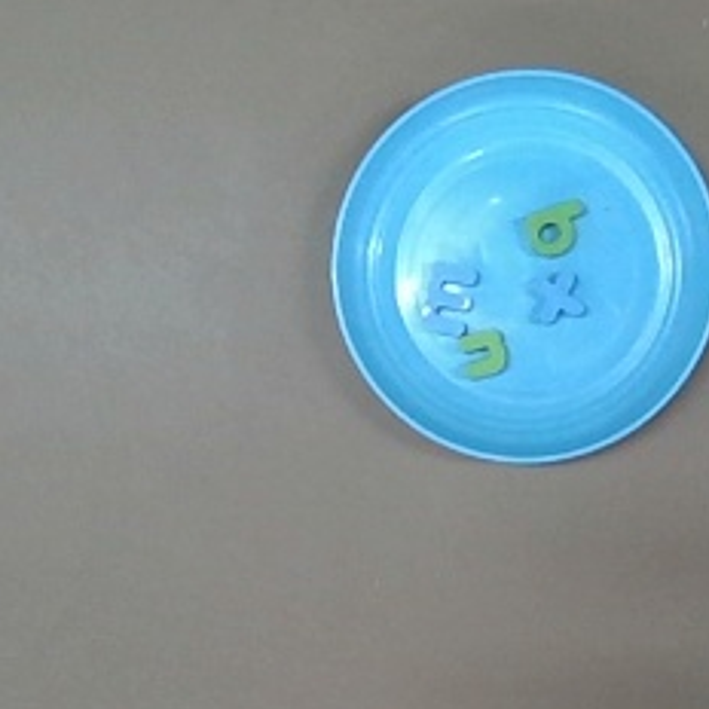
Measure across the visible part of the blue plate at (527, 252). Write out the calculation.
Real span ≈ 19.9 cm
Edge pixels: (528, 71), (528, 462)
Apparent span = 462 − 71 = 391 px
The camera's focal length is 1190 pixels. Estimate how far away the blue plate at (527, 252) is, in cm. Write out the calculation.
Depth = focal length × real span ÷ apparent span = 1190 × 19.9 ÷ 391 = 60.6 cm
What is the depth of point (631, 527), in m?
0.640
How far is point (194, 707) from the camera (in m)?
0.654
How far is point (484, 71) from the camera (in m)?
0.622
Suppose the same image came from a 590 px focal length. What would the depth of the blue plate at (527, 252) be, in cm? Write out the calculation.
Depth = focal length × real span ÷ apparent span = 590 × 19.9 ÷ 391 = 30.0 cm
